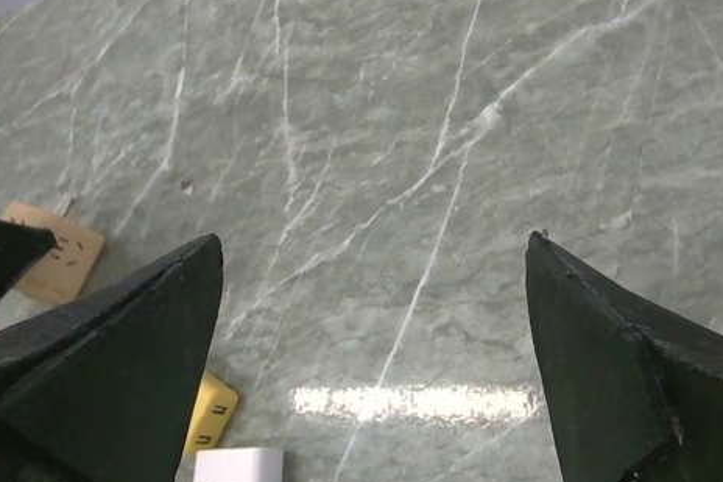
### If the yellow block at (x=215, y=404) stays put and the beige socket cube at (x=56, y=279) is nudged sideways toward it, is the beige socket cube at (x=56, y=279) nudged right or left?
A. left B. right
B. right

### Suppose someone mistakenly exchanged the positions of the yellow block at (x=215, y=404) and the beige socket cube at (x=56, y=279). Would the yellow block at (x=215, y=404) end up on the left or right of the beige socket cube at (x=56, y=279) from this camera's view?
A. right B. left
B. left

